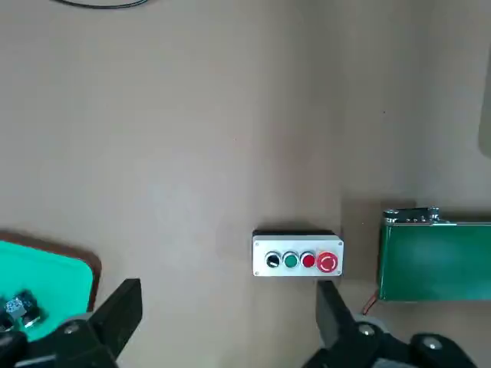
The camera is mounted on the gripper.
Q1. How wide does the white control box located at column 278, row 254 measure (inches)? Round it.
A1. 3 in

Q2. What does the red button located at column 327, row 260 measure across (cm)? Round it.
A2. 4 cm

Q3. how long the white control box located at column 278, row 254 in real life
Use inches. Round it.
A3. 7 in

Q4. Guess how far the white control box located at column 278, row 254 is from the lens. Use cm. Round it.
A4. 56 cm

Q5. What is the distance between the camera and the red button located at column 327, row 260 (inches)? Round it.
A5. 22 in

